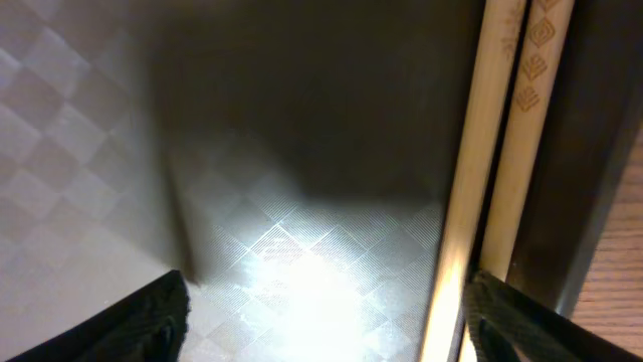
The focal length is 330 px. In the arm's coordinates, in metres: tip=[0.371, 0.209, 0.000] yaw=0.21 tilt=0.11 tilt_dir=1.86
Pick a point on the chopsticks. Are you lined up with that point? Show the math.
Chopsticks: pixel (485, 151)
Spot straight below the gripper: (318, 279)
Offset right in the picture ≈ 0.043 m
Offset up in the picture ≈ 0.044 m
Picture right, in the arm's axes = (cos(yaw), sin(yaw)) = (cos(0.21), sin(0.21)) = (0.978, 0.208)
Picture up, in the arm's axes = (-sin(yaw), cos(yaw)) = (-0.208, 0.978)
Move = offset right · picture right + offset up · picture up = 0.043 · (0.978, 0.208) + 0.044 · (-0.208, 0.978) = (0.033, 0.052) m
Target = tip + move = (0.371, 0.209) + (0.033, 0.052) = (0.404, 0.261) m
Distance to move = √(0.033² + 0.052²) = 0.062 m
Lined up (within 0.02 m)? 0.062 ≥ 0.02, so no
